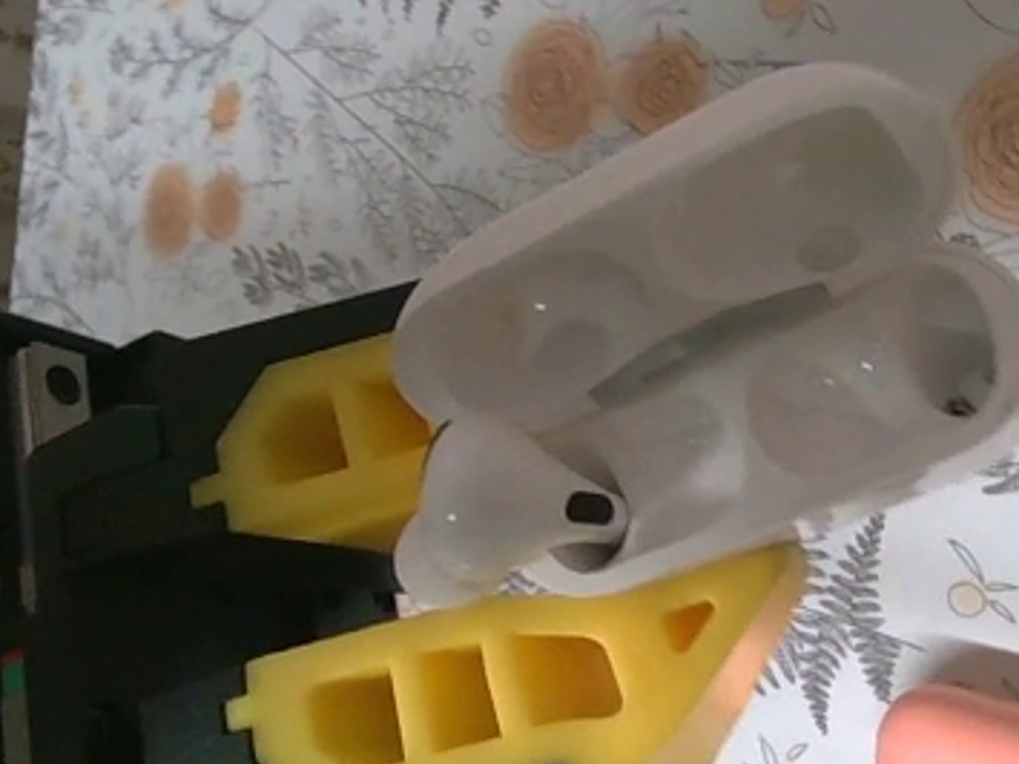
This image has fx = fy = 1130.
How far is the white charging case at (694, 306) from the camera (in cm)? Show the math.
True size ≈ 4.2 cm
Opposite edges: (621, 150), (800, 532)
Size in the image = √((800 - 621)² + (532 - 150)²) = 422 px
Distance from the camera = focal length × true size / size in the image = 1130 × 4.2 / 422 = 11.2 cm
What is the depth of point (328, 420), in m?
0.137
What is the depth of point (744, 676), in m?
0.131
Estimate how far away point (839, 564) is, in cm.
27.5
